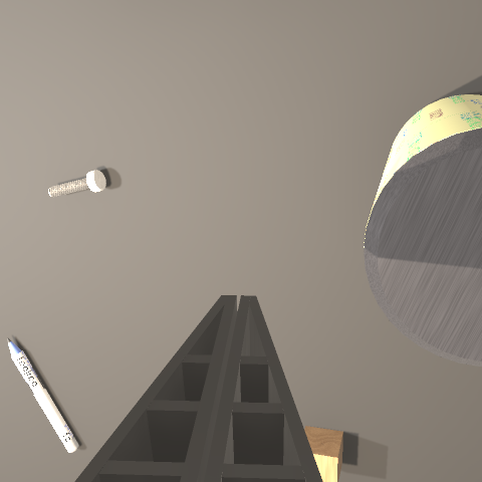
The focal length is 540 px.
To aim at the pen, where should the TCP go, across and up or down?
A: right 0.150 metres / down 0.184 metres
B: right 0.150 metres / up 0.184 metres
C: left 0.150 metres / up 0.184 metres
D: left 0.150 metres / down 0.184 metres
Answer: D
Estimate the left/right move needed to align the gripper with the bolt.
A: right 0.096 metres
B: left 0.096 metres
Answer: B
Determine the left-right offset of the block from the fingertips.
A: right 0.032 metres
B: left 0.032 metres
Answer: A
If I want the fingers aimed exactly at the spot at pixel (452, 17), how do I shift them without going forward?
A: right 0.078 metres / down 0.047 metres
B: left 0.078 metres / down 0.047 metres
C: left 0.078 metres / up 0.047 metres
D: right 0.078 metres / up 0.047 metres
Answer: D
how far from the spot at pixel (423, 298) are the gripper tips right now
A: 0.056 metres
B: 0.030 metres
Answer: A
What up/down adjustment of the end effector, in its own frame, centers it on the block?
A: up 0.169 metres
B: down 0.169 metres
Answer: B
